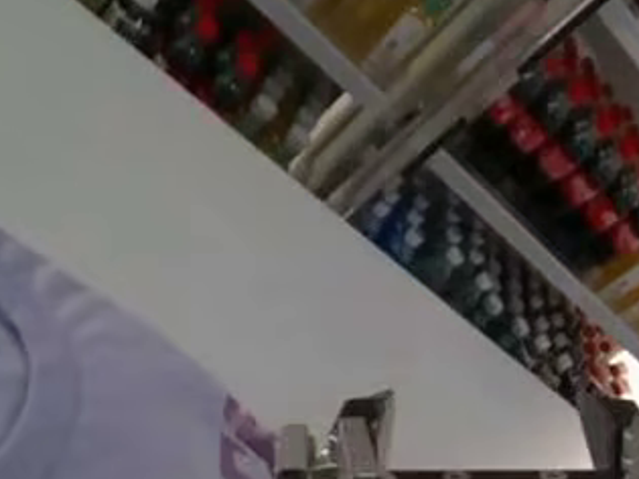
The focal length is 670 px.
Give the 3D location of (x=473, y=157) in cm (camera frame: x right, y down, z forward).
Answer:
(26.1, -13.9, 110.8)

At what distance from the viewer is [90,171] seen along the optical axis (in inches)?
15.50

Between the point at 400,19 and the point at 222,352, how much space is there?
0.74 m

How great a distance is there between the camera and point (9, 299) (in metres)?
0.32

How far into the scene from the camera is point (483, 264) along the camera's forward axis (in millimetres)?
1310

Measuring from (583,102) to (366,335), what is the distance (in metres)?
0.76

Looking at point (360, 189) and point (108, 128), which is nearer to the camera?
point (108, 128)

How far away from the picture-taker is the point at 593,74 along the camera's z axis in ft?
3.94

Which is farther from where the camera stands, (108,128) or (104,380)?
(108,128)

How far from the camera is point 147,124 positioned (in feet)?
1.48

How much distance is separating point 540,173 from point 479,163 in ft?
0.35

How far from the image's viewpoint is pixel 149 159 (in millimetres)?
433

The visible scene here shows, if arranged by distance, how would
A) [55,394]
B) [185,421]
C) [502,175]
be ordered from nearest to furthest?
[55,394] < [185,421] < [502,175]

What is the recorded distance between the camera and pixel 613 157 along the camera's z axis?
1073mm

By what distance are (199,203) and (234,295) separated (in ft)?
0.22

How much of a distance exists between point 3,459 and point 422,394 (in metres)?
0.29

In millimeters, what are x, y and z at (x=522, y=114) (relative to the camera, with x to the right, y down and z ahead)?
(326, -201, 1042)

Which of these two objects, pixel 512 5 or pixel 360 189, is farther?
pixel 360 189

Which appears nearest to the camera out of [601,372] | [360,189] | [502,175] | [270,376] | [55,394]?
[55,394]

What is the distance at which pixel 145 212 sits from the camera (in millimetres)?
403

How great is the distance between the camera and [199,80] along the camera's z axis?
1.06 meters

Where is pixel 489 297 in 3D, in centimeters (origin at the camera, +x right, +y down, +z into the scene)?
(32.5, 11.0, 124.2)

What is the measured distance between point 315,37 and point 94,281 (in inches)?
28.23
